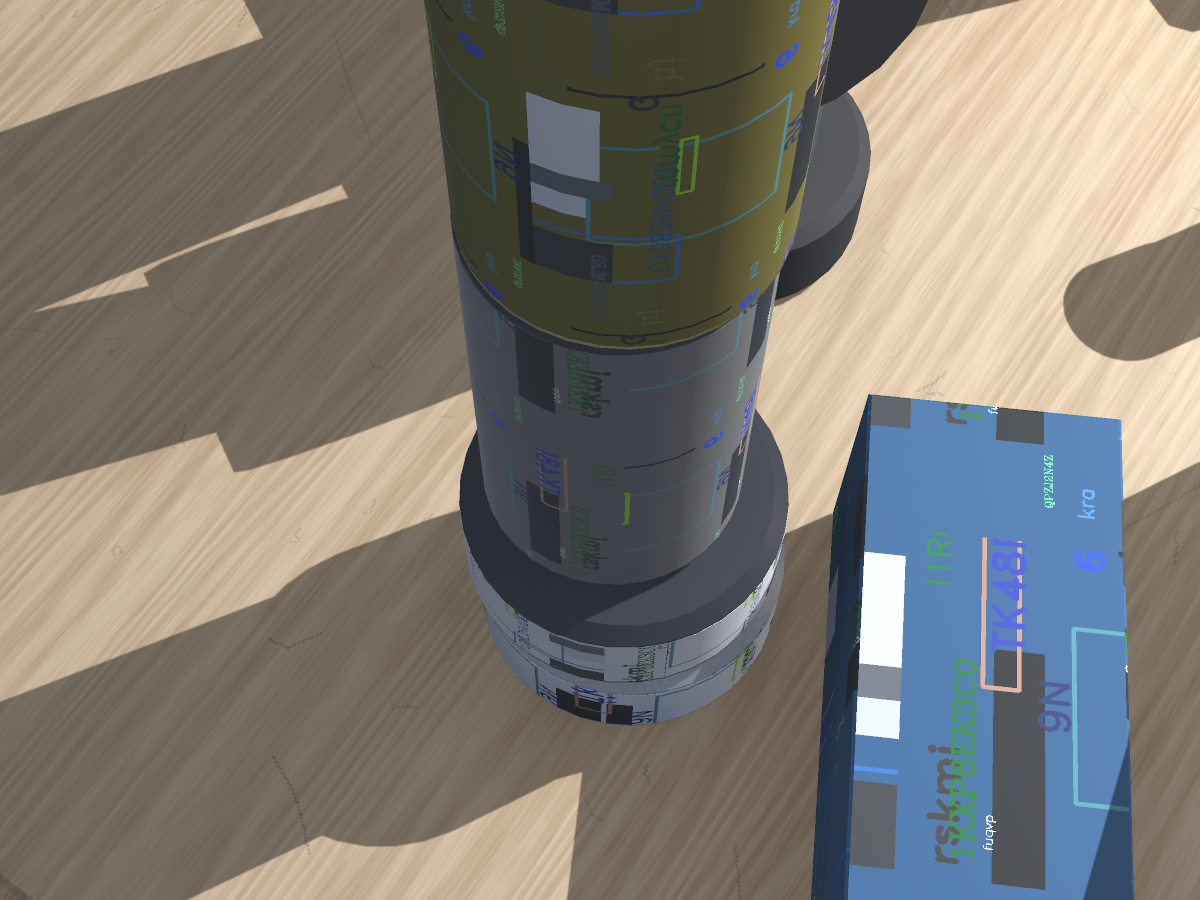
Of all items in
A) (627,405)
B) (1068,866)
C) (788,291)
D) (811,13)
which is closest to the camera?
(811,13)

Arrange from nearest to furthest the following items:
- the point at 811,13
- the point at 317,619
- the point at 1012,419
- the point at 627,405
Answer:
the point at 811,13, the point at 627,405, the point at 1012,419, the point at 317,619

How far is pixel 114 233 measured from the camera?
21.93 inches

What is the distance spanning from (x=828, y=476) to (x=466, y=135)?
0.265 meters

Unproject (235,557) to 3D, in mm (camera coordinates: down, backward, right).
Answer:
(32, -506, -107)

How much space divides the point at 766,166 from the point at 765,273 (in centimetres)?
3.7

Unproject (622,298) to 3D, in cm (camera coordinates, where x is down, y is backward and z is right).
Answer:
(-2.6, -29.6, 0.4)

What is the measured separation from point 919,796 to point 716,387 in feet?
0.388

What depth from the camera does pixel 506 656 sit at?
1.578ft

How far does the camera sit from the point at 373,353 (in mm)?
537

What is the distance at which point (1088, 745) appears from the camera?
40.4cm

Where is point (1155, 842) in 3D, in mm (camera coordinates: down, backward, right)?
(107, -469, 152)

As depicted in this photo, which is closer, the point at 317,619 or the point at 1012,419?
the point at 1012,419

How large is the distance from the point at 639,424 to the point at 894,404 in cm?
12.0

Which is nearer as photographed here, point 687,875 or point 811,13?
point 811,13

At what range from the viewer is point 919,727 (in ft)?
1.333

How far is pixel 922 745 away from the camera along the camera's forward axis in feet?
1.326

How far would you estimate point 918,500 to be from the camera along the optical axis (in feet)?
1.420

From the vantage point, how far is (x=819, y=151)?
530 mm

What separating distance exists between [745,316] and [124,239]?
294 mm

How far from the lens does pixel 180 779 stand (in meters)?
0.476

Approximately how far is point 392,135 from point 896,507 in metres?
0.236

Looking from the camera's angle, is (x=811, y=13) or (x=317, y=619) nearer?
(x=811, y=13)
